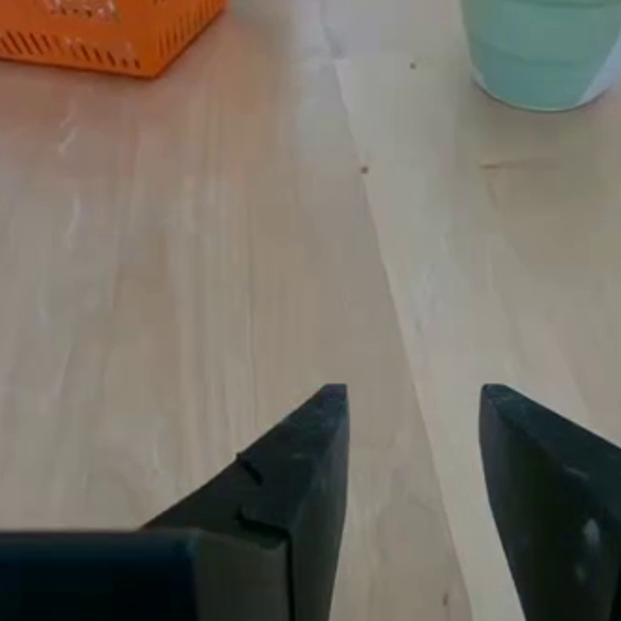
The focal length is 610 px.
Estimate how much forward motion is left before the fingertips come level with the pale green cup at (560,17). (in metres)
approx. 0.151 m
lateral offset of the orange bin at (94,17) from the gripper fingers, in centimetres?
12.9 cm left
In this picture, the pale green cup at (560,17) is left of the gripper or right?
right
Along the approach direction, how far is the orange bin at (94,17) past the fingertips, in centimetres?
approx. 20.6 cm
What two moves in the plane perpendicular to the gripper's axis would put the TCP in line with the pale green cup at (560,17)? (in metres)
0.066 m right, 0.077 m up
